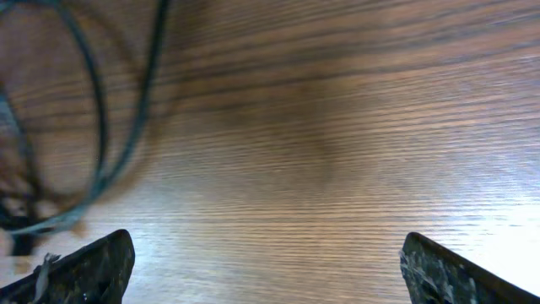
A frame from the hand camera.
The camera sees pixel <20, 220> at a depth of 0.23 m.
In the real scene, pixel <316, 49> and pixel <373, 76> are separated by 0.03 m, point to point.
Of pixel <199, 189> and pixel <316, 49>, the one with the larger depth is pixel <199, 189>.
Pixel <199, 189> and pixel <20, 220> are 0.19 m apart.
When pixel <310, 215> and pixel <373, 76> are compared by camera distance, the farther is pixel <310, 215>.
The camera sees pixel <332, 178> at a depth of 0.14 m.
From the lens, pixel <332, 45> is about 0.13 m away.
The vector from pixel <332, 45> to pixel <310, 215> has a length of 0.09 m.
